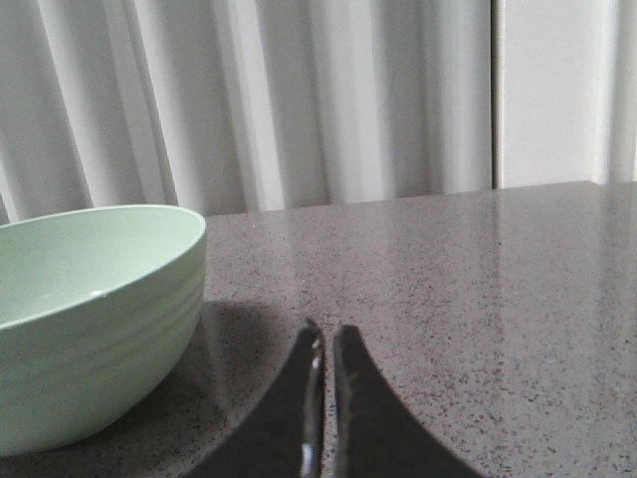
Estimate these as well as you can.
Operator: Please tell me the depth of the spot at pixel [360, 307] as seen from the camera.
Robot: 0.379 m
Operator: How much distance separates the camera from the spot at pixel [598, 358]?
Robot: 0.285 m
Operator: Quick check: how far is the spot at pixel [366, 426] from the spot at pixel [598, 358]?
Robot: 0.265 m
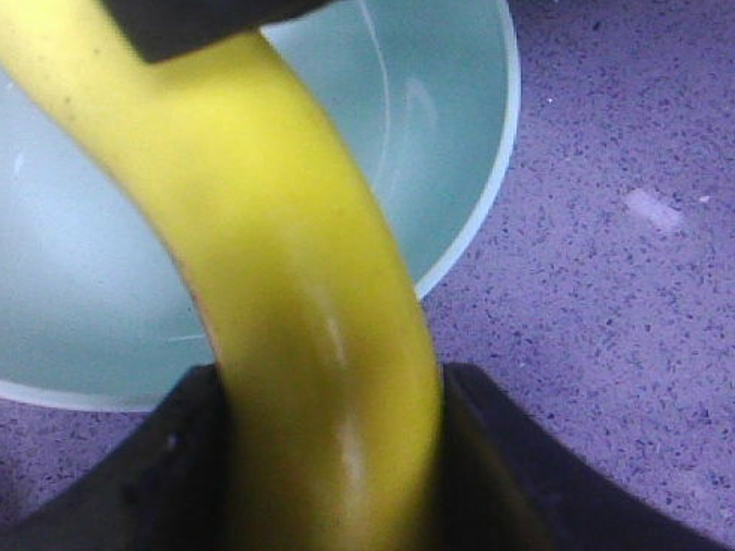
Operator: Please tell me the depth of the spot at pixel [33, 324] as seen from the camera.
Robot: 0.206 m
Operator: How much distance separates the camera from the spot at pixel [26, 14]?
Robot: 0.096 m
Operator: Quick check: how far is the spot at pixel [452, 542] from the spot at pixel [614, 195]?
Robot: 0.229 m
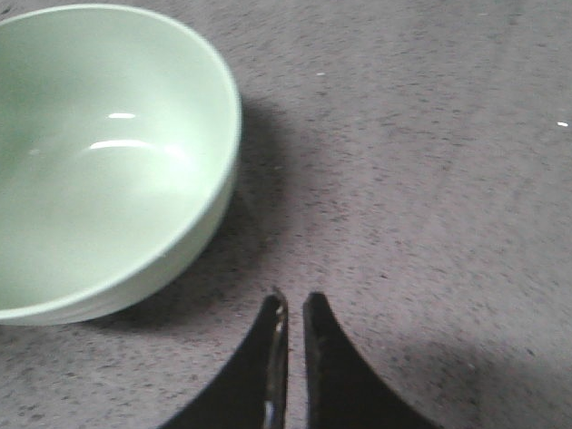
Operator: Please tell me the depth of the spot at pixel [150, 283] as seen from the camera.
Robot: 0.217 m
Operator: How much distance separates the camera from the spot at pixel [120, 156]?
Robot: 0.320 m
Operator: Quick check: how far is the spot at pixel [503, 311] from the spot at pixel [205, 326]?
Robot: 0.179 m
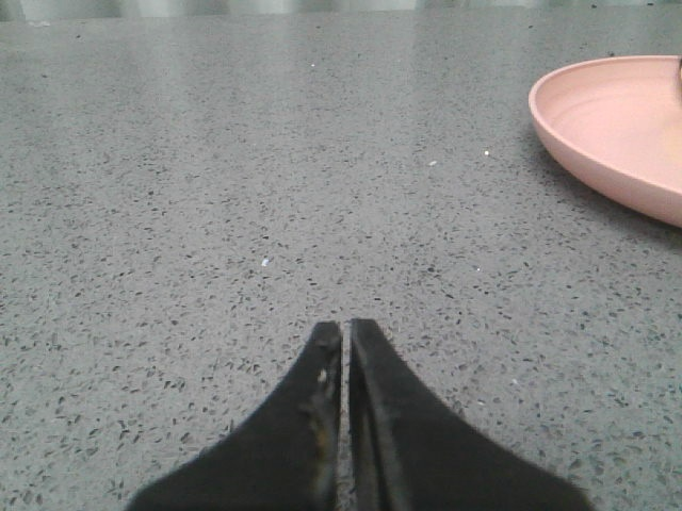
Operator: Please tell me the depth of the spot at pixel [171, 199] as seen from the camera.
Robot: 0.271 m
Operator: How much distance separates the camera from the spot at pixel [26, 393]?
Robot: 0.171 m
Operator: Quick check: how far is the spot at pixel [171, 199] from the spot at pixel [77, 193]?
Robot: 0.053 m
